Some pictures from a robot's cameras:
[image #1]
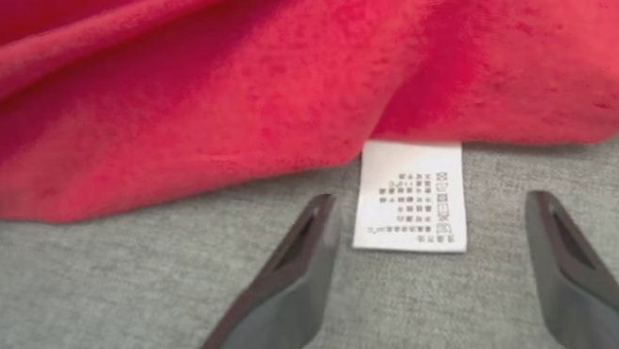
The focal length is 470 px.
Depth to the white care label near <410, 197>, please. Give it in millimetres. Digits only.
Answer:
112
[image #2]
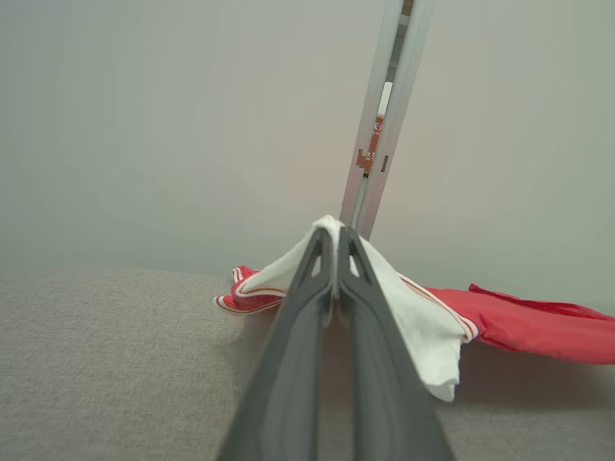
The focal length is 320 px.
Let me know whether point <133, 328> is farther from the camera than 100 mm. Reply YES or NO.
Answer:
YES
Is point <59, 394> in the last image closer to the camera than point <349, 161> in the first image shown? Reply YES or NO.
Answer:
NO
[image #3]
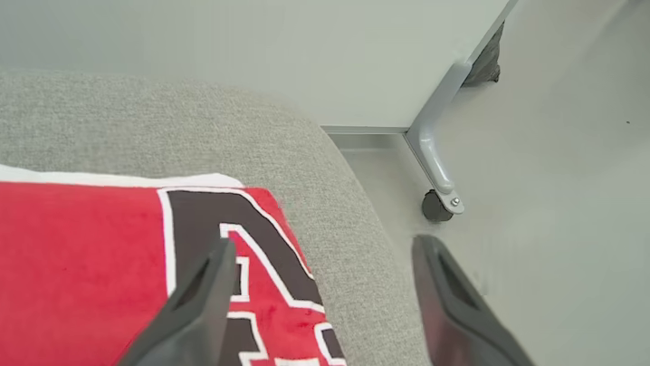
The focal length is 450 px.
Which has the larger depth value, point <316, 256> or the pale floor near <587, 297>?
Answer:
pale floor near <587, 297>
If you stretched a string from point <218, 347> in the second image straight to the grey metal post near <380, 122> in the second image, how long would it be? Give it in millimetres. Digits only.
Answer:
504
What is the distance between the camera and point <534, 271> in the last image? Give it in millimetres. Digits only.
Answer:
937
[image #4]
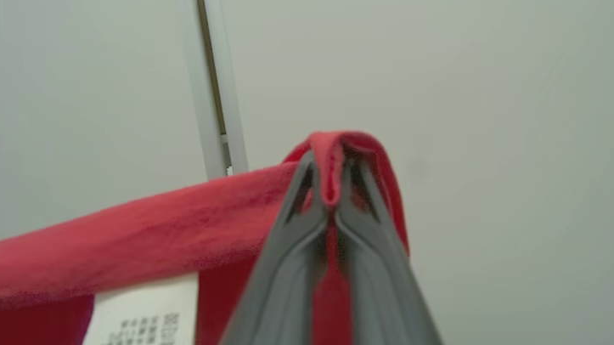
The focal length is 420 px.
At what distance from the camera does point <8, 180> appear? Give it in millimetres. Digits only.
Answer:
825
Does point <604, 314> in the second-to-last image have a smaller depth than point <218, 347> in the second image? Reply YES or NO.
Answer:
NO
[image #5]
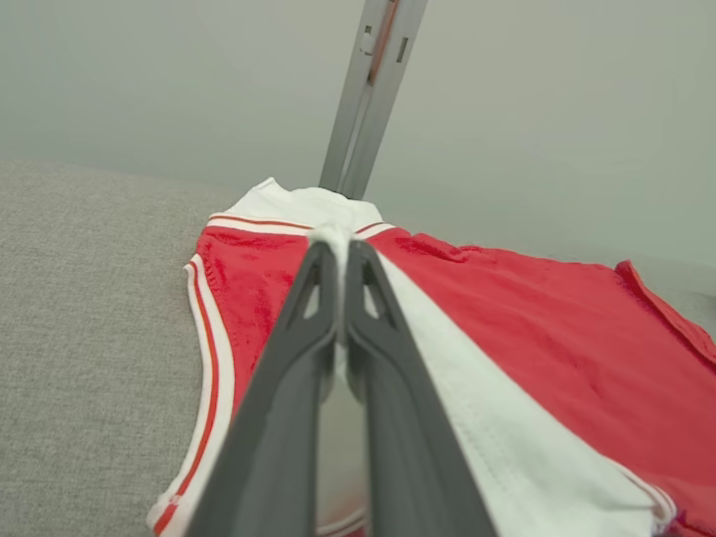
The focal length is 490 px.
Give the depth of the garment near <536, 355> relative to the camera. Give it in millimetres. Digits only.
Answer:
335
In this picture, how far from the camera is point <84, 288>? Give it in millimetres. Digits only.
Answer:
270
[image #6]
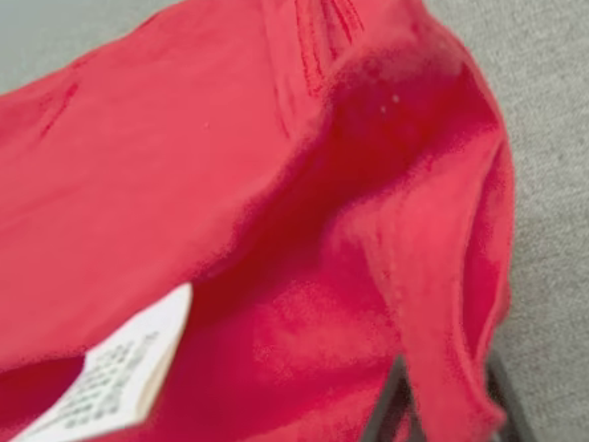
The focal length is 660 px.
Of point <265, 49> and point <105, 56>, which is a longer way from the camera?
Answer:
point <105, 56>
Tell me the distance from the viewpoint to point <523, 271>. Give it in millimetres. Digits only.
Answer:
135
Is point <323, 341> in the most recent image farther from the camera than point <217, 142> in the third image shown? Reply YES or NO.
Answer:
NO
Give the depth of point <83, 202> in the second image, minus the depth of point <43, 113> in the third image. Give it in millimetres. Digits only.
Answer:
375
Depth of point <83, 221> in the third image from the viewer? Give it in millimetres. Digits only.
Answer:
155
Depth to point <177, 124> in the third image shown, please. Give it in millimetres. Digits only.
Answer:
264
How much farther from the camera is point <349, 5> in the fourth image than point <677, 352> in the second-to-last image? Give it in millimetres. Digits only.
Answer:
346
